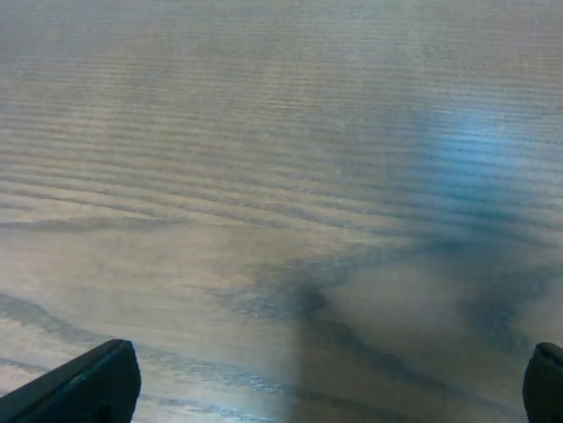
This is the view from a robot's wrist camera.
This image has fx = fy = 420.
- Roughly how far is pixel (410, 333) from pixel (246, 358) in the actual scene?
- Approximately 0.076 meters.
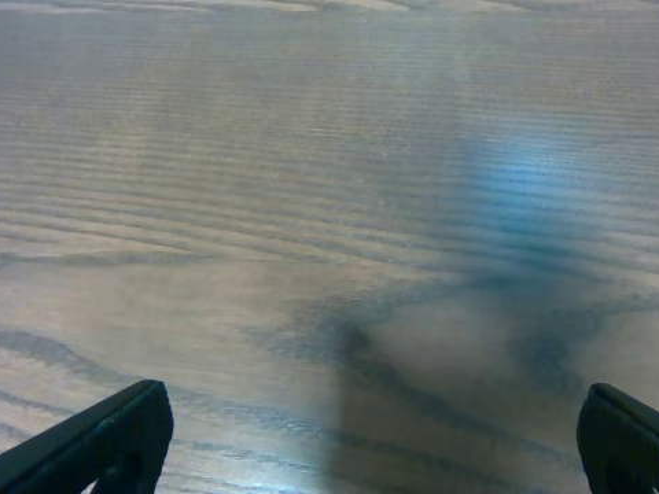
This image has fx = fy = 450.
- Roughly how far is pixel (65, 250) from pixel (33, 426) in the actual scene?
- Approximately 0.089 meters.
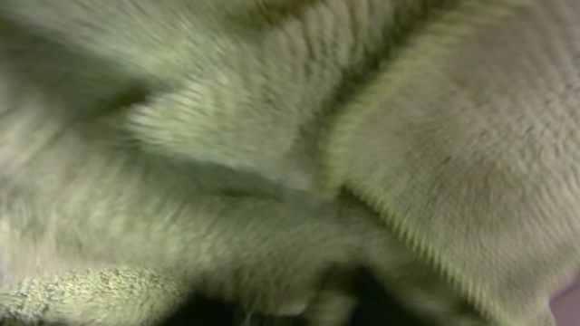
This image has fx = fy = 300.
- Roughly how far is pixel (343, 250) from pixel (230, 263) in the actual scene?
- Approximately 0.028 meters.
